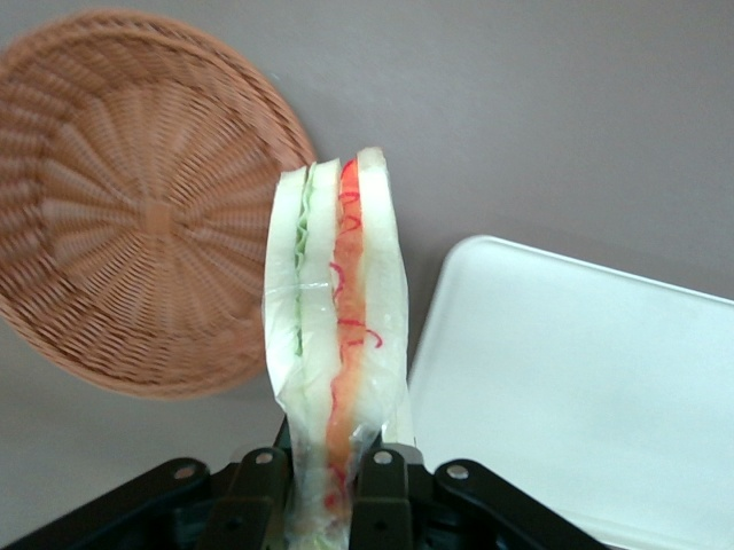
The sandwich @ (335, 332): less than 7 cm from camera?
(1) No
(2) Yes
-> 1
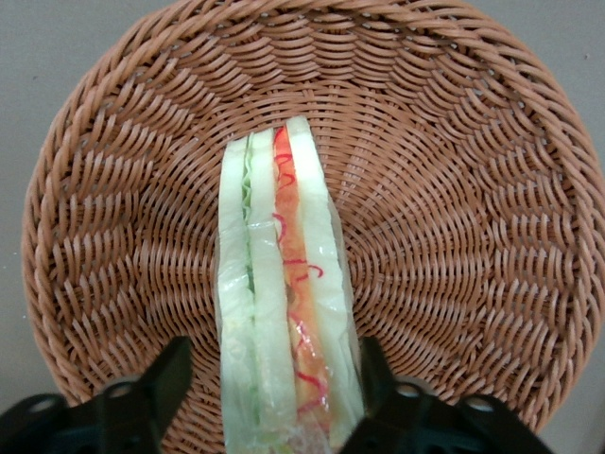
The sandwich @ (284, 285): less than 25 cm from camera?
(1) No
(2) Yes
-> 2
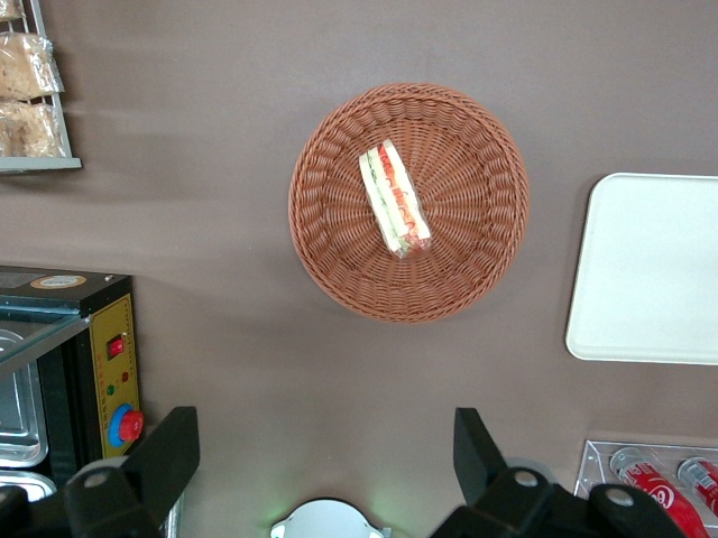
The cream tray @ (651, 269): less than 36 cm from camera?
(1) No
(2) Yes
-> 1
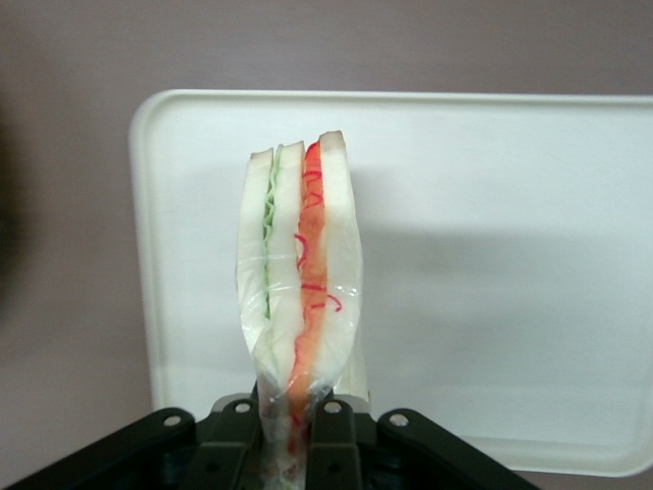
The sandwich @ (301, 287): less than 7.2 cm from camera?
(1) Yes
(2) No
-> 2
